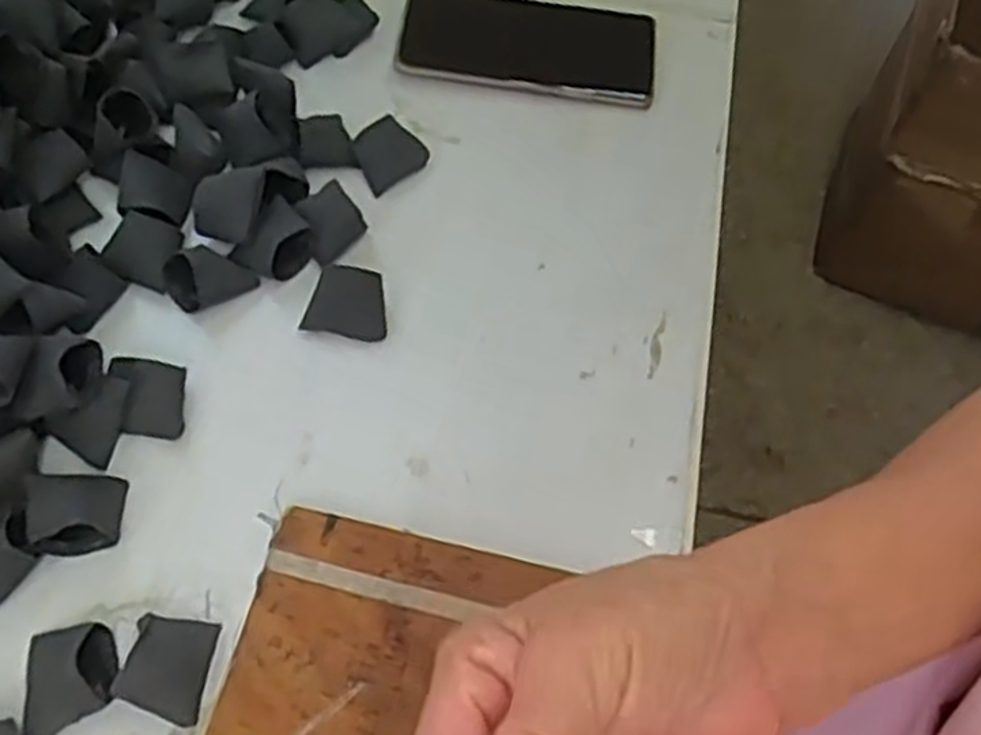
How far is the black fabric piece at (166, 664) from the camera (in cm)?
39.9
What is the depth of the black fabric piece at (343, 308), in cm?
49.6
